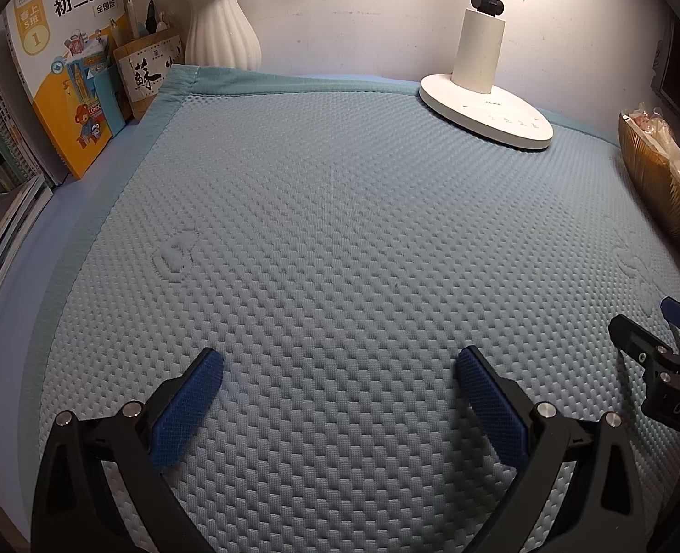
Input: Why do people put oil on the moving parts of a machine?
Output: Oil reduces friction, so the parts move smoothly and wear out more slowly.
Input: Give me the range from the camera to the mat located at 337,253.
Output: 0.138 meters
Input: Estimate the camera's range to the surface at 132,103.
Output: 0.247 meters
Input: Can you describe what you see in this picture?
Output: I see my gripper's dark fingers with blue pads over a textured pale blue-green mat, with books, a white ribbed vase-like object, a white round-based stand and a brown basket around its edges.
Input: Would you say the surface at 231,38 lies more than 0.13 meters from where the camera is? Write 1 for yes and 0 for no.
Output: 1
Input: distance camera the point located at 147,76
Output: 0.220 meters
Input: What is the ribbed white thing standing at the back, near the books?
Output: It looks like a white vase.
